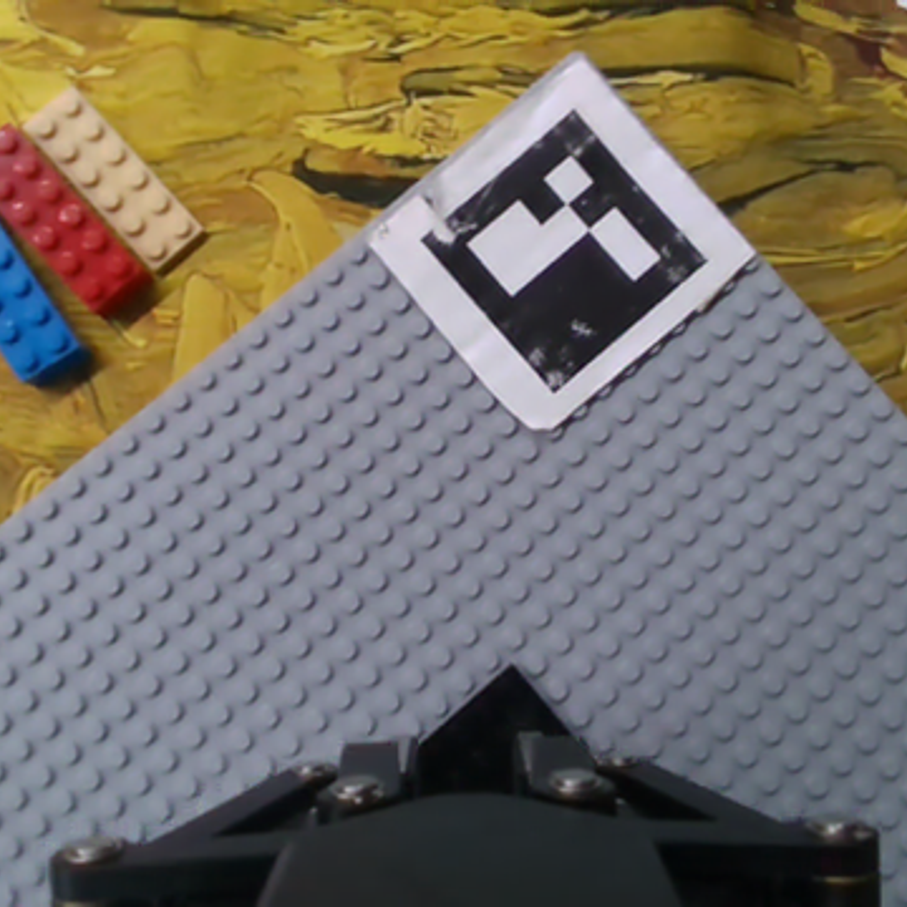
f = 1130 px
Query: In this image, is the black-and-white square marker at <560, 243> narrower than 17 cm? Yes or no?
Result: Yes.
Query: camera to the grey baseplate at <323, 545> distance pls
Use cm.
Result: 27.5 cm.
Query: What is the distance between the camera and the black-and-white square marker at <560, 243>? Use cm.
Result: 28.1 cm.
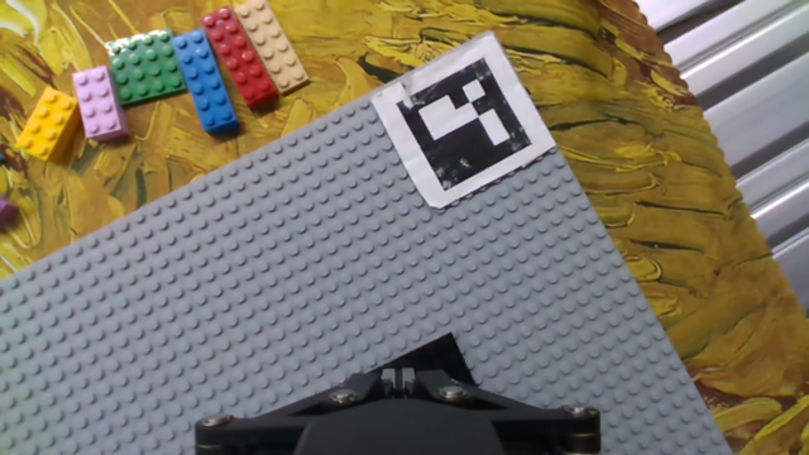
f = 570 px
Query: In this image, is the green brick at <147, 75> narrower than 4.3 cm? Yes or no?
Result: Yes.
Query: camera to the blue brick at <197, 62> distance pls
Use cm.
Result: 26.9 cm.
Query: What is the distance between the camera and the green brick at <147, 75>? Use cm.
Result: 27.4 cm.
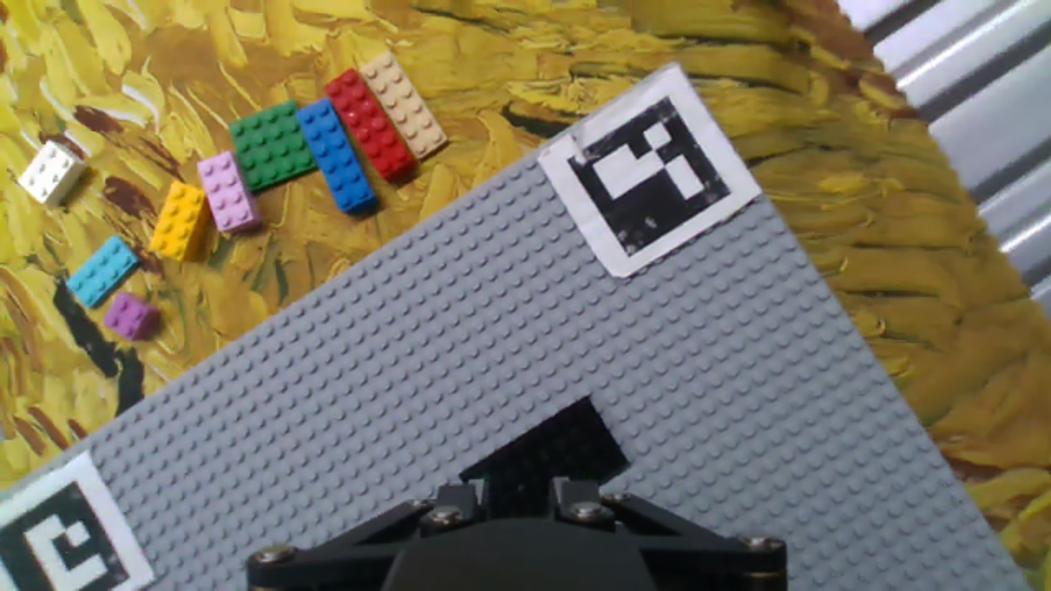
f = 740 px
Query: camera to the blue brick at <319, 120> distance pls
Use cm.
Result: 31.6 cm.
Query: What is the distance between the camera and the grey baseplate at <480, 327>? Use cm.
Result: 31.4 cm.
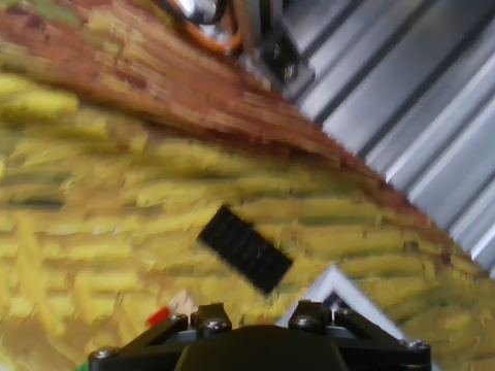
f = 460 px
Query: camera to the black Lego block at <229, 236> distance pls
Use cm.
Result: 32.8 cm.
